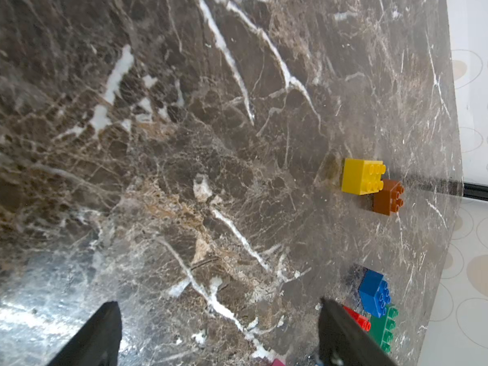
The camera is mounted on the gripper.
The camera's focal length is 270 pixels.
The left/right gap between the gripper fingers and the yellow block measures 0.14 m to the right.
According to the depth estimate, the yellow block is 0.26 m from the camera.
